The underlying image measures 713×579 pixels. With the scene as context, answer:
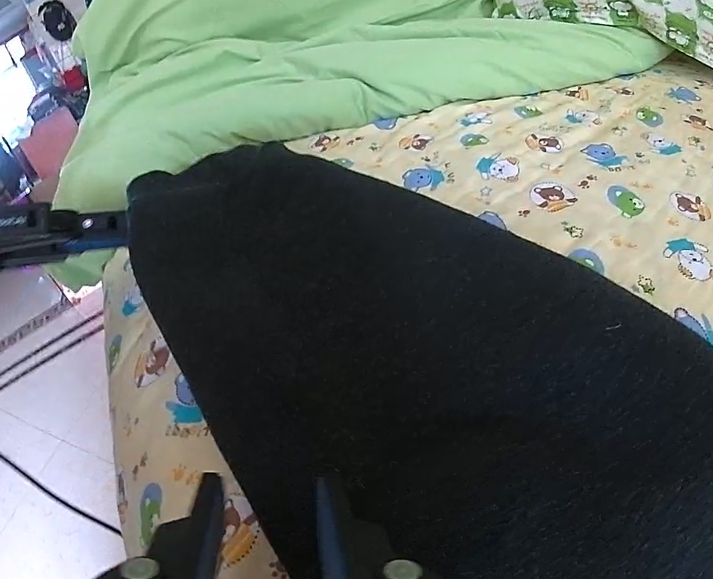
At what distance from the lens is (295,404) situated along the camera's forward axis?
15.8cm

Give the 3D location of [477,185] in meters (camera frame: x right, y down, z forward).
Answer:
(0.080, -0.069, 0.281)

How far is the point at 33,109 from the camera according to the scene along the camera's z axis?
188.5 cm

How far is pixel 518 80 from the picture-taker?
1.238 feet

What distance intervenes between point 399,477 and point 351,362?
48 millimetres

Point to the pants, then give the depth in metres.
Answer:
(456,355), 0.157 metres

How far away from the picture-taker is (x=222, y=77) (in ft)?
1.447

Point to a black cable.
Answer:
[30,479]

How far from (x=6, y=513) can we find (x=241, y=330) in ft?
5.124

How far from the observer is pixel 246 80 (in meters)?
0.426

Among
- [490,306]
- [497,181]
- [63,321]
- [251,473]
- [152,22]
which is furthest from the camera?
[63,321]

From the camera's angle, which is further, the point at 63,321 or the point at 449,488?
the point at 63,321

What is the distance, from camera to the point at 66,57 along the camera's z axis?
2015 mm

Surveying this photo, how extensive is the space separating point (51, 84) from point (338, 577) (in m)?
3.014

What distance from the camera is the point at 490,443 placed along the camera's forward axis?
13.2cm

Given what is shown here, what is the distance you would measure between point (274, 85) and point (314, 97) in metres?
0.052

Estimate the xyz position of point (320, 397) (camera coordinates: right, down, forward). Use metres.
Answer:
(-0.013, 0.039, 0.158)

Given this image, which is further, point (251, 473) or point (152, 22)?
point (152, 22)

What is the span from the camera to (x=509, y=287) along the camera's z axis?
170 mm
